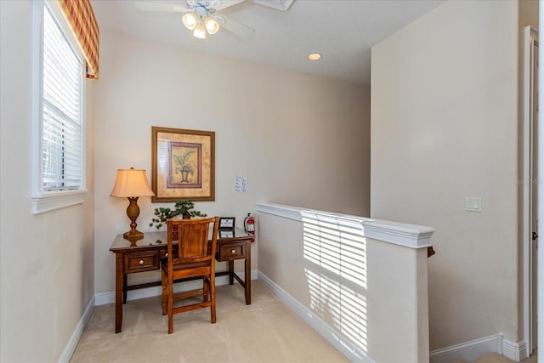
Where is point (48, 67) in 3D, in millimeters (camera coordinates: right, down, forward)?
(-1396, -712, 1672)

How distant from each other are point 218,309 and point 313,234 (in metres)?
1.26

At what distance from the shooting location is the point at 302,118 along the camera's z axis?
394 centimetres

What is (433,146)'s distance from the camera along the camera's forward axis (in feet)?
8.16

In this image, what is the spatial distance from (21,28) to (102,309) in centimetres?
252

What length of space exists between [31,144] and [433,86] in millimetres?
3038

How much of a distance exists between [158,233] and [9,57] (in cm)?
207

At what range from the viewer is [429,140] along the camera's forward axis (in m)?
2.52

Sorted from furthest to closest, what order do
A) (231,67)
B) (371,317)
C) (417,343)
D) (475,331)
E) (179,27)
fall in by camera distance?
(231,67)
(179,27)
(475,331)
(371,317)
(417,343)

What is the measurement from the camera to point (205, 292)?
2.60 metres

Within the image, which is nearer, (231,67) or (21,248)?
(21,248)

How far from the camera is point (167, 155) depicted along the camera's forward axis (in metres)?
3.08

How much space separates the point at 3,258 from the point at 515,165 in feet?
9.95

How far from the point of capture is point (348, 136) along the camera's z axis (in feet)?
14.1

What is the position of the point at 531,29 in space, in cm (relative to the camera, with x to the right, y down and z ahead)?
(198, -116, 204)

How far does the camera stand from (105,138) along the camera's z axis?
2818 millimetres

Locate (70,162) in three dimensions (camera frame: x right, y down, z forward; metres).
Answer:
(-1.62, -0.15, 2.15)

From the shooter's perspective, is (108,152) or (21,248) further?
(108,152)

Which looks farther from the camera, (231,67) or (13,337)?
(231,67)

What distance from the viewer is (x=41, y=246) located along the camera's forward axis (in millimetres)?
1482

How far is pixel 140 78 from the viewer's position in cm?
298

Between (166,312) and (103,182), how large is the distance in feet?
4.86

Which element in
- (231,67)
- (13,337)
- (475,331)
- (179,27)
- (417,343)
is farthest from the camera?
(231,67)
